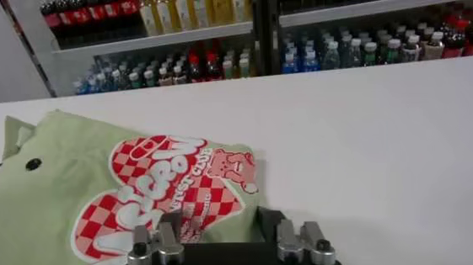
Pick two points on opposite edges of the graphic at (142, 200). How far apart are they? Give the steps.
Actual span: about 16.6 cm
Edge pixels: (71, 240), (230, 152)
Span in the image = sqrt((230 - 71)^2 + (240 - 152)^2) = 182 px
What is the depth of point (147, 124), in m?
0.389
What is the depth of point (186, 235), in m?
0.231
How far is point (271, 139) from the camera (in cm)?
31.3
